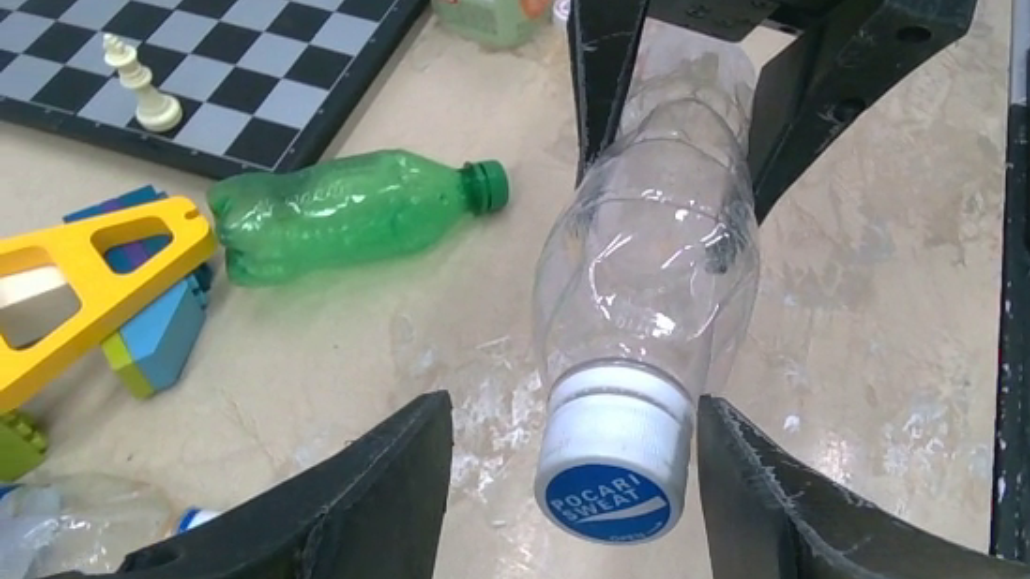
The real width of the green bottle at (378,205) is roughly 6 cm.
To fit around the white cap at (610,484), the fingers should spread 3 cm.
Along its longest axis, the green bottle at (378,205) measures 16 cm.
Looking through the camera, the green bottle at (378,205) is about 40 cm away.
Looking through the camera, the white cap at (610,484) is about 14 cm away.
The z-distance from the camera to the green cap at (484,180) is 43 cm.
